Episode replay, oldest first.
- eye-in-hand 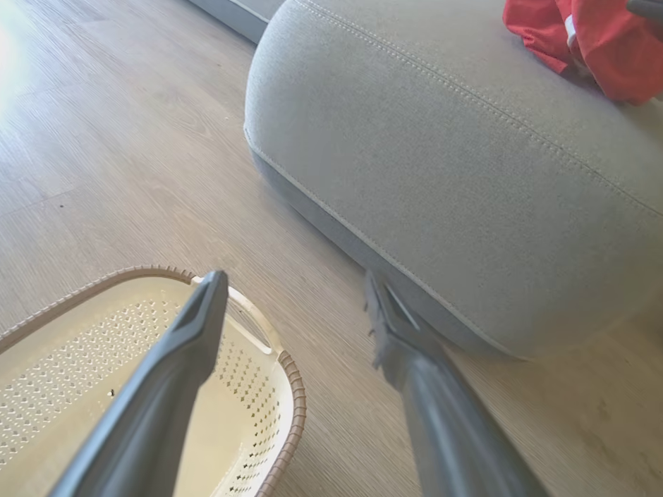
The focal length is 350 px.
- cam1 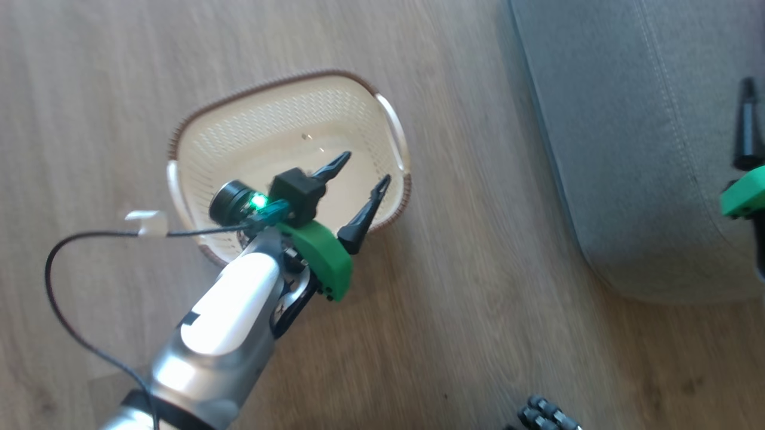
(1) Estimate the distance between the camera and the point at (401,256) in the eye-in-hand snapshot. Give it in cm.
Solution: Approximately 47.3cm.
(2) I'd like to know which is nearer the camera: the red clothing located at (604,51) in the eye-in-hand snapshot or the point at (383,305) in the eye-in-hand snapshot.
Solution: The point at (383,305) in the eye-in-hand snapshot.
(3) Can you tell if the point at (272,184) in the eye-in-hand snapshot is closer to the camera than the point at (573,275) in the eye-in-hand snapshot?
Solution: No.
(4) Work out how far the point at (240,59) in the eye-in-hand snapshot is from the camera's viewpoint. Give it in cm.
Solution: Approximately 96.7cm.
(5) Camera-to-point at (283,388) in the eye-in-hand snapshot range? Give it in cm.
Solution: Approximately 32.2cm.
